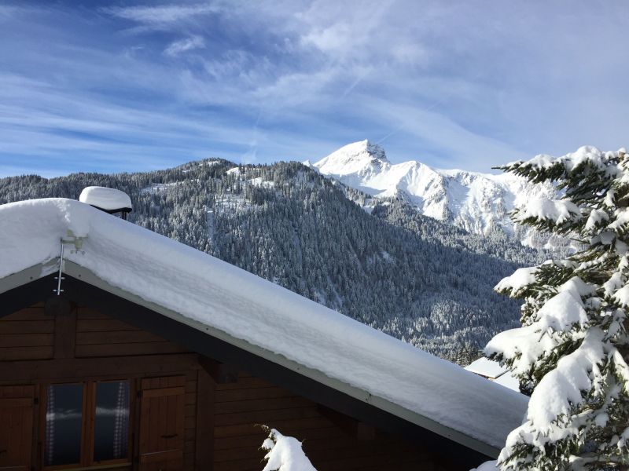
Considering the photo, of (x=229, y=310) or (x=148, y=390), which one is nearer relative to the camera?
(x=229, y=310)

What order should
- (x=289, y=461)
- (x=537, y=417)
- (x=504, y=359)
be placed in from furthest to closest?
(x=504, y=359), (x=537, y=417), (x=289, y=461)

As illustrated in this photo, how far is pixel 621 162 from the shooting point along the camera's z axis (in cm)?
343

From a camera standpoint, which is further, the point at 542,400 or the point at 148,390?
the point at 148,390

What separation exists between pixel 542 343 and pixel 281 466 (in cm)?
221

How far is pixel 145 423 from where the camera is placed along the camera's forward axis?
4.32 m

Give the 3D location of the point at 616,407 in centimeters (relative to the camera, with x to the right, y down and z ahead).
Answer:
(222, 126, 334)

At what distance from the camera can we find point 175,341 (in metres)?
3.73

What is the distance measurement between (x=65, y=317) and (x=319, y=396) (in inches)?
92.3

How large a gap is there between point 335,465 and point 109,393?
7.93ft

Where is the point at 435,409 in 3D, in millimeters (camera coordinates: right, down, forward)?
(1029, 1485, 3873)

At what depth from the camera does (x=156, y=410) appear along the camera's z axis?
4.30m

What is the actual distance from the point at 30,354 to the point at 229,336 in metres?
1.87

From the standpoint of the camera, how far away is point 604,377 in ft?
10.4

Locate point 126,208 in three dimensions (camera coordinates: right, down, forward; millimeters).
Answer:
(-2738, -396, 6633)

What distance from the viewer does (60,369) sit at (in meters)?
4.02

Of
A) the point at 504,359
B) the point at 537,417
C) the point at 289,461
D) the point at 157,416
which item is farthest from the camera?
the point at 157,416

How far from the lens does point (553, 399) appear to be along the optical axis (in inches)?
117

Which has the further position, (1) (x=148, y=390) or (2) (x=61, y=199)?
(1) (x=148, y=390)

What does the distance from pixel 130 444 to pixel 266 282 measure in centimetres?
218

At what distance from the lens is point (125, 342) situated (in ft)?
13.8

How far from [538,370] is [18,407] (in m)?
4.37

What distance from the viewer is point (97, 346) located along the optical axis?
4.10m
